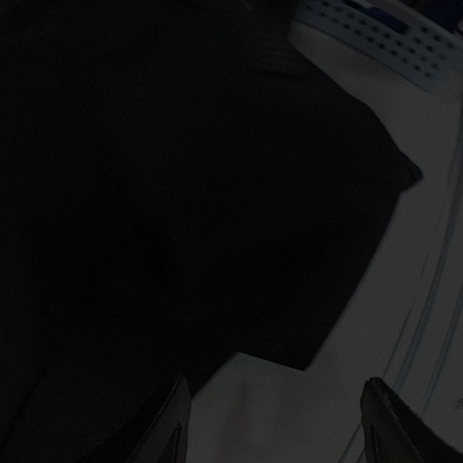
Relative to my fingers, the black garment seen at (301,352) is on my right.
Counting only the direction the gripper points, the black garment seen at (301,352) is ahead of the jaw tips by 89 mm.
